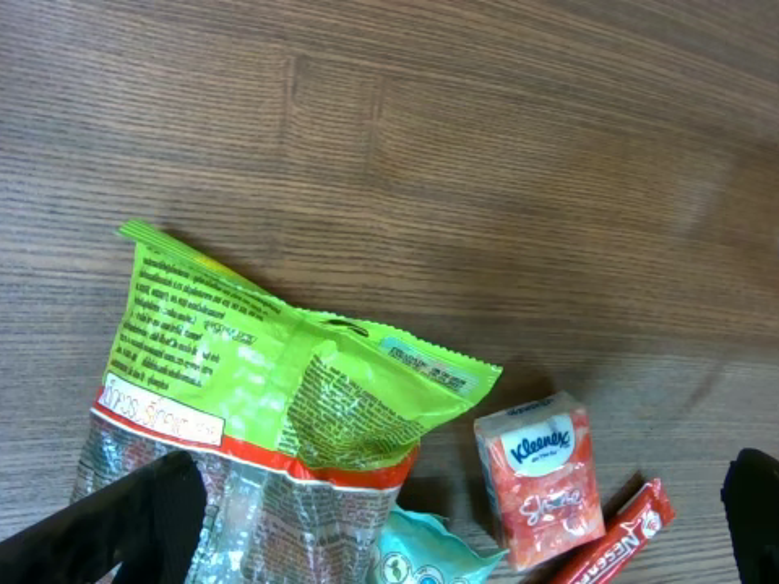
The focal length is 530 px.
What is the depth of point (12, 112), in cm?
18.2
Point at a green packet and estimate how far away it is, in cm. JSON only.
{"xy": [301, 395], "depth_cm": 18.6}
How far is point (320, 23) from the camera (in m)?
0.216
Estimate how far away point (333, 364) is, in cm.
19.3
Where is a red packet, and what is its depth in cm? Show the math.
Pixel: (533, 437)
Edges: (525, 404), (561, 553)
Size in pixels = √((561 − 525)² + (553 − 404)²) = 153 px
True size ≈ 7.5 cm
Distance from the camera = focal length × true size ÷ size in pixels = 530 × 7.5 ÷ 153 = 26.0 cm
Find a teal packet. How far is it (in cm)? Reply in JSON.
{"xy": [424, 557], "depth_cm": 23.2}
